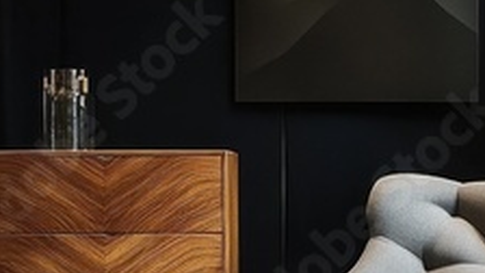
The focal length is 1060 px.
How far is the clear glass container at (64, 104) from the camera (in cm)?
372.3
